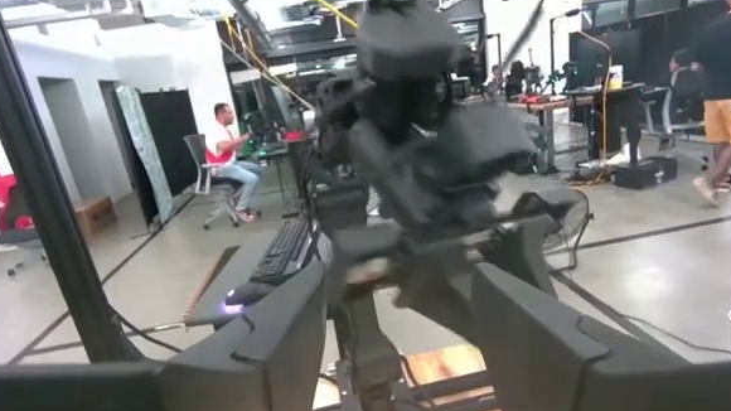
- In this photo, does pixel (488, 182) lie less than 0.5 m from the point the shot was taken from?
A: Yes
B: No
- A
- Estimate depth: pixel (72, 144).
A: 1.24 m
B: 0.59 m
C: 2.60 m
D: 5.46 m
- D
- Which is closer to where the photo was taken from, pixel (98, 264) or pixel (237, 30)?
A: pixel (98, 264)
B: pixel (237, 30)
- A
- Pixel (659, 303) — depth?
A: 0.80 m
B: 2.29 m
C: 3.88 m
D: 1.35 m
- B
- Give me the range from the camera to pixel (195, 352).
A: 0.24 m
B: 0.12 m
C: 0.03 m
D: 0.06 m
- D
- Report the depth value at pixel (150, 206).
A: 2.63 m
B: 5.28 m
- B
